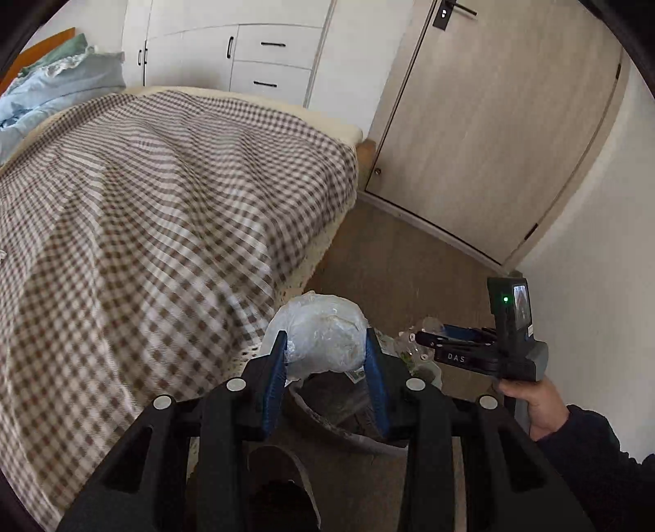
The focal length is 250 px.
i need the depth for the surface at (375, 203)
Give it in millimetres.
approx. 1105 mm

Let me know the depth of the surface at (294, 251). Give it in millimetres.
approx. 244 mm

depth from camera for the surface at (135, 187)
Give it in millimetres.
approx. 218 mm

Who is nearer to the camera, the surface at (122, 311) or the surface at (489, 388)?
the surface at (122, 311)

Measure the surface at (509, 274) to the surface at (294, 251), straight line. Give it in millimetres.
approx. 1262 mm

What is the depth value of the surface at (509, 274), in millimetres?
approx. 1041 mm

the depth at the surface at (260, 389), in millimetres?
approx. 76 mm

